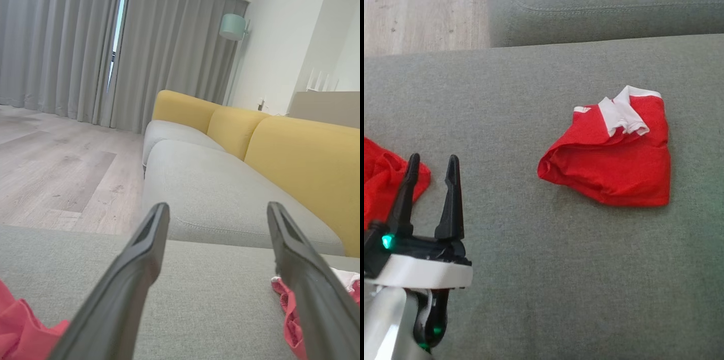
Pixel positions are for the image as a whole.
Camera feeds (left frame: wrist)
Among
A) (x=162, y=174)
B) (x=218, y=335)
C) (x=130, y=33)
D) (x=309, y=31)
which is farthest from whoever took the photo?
(x=130, y=33)

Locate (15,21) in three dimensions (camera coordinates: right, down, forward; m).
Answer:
(-1.833, -1.777, 3.058)

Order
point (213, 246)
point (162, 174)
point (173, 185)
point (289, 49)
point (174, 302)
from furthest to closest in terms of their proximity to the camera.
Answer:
point (289, 49)
point (162, 174)
point (173, 185)
point (213, 246)
point (174, 302)

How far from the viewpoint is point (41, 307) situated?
240 millimetres

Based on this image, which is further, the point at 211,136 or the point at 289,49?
the point at 211,136

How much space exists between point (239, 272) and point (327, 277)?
0.308 m

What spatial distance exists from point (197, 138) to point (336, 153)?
45.97 inches

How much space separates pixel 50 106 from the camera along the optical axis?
3370 millimetres

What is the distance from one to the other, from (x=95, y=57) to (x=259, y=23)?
1982mm

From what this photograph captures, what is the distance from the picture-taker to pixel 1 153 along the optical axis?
168.1cm

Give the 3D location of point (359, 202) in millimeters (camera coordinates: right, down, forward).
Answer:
(554, 69, 701)

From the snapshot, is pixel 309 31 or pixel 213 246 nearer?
pixel 213 246

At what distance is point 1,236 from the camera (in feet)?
1.144

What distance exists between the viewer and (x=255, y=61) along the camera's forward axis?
2635mm

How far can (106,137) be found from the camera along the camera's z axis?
2.831 meters

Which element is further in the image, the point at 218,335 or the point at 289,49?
the point at 289,49

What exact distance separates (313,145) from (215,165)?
16.40 inches

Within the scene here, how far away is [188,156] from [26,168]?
3.251 feet

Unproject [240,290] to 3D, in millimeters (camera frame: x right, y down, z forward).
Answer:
(77, 141, 306)

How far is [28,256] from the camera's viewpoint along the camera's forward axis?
12.29 inches

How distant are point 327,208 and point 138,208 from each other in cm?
89.8

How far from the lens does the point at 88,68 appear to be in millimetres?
3277

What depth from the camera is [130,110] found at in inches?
137.39
